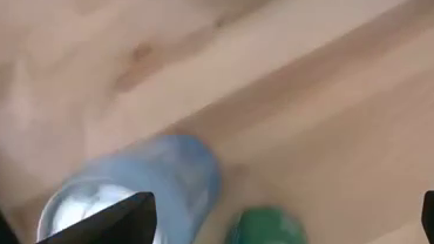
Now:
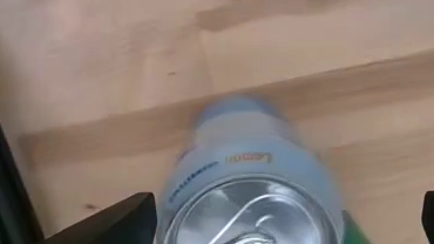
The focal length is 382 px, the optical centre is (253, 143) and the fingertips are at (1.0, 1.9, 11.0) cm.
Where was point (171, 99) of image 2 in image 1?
[110, 150]
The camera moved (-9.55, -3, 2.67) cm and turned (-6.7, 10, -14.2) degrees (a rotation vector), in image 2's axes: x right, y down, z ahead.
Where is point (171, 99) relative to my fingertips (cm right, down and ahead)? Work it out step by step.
Same point in image 1: (110, 150)
Lens distortion: small
Without the rotation = (110, 150) rotated by (6.7, -10, 14.2) degrees = (35, 57)
Parallax in x = 35 - 171 = -136 px
Pixels from centre = 35 - 253 = -218 px
Depth = (focal length * move right - pixels from centre * move ahead) / parallax = (382 * (-9.55) - (-218) * 2.67) / (-136) = (-3648.1 - (-582.06)) / (-136) = -3066.04 / (-136) = 22.5 cm
Right of the camera = (x - centre x) * depth / focal length = (171 - 253) * 22.5 / 382 = -4.8 cm
Down from the camera = (y - centre y) * depth / focal length = (99 - 143) * 22.5 / 382 = -2.6 cm
Offset = (right, down, depth) - fingertips = (-4.8, -2.6, 22.5) - (1.0, 1.9, 11.0) = (-5.8, -4.5, 11.5) cm
If I closed now, would that point be between the fingertips? no
